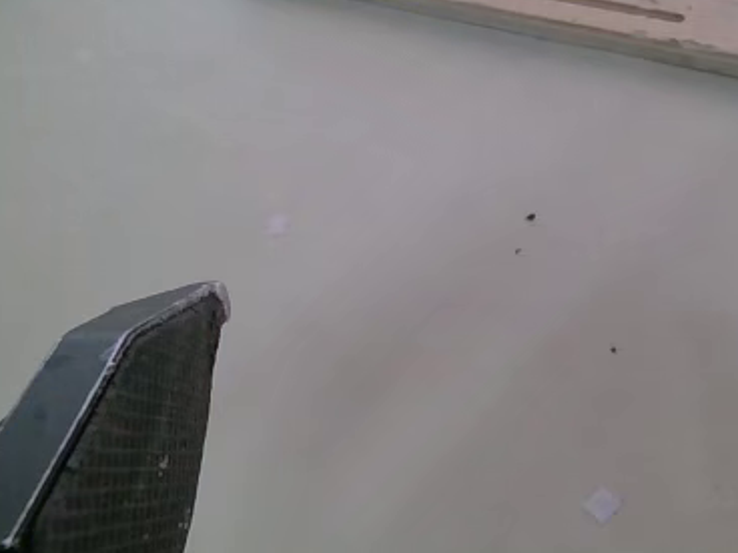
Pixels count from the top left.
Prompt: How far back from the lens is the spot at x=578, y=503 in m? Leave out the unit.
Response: 0.136

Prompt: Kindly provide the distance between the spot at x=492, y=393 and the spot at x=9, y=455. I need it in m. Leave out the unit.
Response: 0.103

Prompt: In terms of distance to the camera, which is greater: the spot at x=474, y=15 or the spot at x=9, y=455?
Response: spot at x=474, y=15

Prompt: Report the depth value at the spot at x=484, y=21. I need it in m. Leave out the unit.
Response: 0.207

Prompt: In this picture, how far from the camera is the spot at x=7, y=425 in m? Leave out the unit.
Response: 0.068

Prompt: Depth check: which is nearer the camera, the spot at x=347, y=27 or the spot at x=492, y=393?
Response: spot at x=492, y=393

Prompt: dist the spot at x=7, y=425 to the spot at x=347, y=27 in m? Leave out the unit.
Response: 0.176

